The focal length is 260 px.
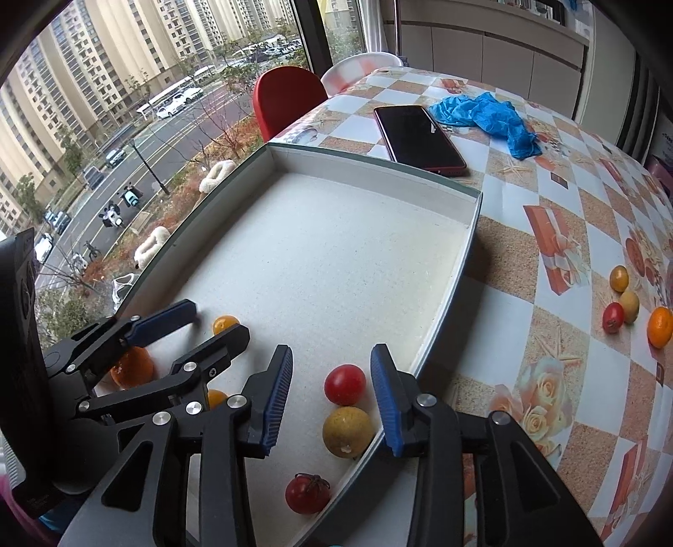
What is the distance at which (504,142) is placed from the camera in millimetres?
233

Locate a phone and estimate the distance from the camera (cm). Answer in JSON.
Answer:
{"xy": [419, 139], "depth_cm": 23.9}

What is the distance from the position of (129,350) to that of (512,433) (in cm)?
22.0

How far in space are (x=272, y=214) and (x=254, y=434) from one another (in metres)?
0.191

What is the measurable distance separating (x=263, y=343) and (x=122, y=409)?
99mm

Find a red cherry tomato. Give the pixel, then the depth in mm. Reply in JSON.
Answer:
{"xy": [345, 384], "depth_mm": 126}

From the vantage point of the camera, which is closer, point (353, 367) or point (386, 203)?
point (353, 367)

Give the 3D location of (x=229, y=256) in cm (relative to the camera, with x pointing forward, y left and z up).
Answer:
(20.6, 8.5, 2.7)

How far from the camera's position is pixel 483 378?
0.422 ft

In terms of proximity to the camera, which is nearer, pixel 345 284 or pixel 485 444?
pixel 485 444

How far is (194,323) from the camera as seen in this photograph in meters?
0.179

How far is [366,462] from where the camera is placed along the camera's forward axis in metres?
0.100

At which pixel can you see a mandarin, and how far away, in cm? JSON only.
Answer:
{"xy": [131, 366], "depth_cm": 13.9}

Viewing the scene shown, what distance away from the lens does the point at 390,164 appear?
0.183 m

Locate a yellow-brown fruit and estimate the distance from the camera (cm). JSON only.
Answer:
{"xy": [348, 431], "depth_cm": 10.8}

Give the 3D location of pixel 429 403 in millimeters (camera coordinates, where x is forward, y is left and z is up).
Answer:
(76, -33, -39)

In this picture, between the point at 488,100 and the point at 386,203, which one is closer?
the point at 386,203

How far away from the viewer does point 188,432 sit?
6.7 centimetres

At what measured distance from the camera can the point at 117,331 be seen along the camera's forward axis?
4.90 inches

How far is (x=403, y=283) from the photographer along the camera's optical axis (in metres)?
0.166

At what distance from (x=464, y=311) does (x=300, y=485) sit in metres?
0.142
